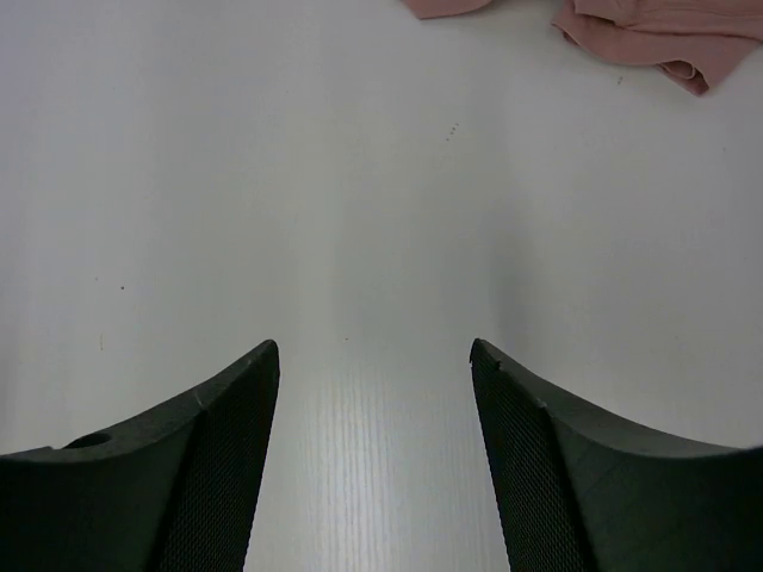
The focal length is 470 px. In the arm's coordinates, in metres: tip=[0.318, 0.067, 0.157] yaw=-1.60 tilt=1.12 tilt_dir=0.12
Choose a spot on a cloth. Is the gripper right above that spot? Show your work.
Cloth: at (698, 41)
Spot straight below the gripper: (445, 372)
Error right in the picture ≈ 0.159 m
Error up in the picture ≈ 0.189 m
Picture right, in the arm's axes = (cos(yaw), sin(yaw)) = (cos(-1.60), sin(-1.60)) = (-0.029, -1.000)
Picture up, in the arm's axes = (-sin(yaw), cos(yaw)) = (1.000, -0.029)
Move = error right · picture right + error up · picture up = 0.159 · (-0.029, -1.000) + 0.189 · (1.000, -0.029) = (0.184, -0.164) m
Target = tip + move = (0.318, 0.067) + (0.184, -0.164) = (0.502, -0.097) m
Distance to move = √(0.184² + (-0.164)²) = 0.246 m
Lined up (within 0.02 m)? 0.246 ≥ 0.02, so no
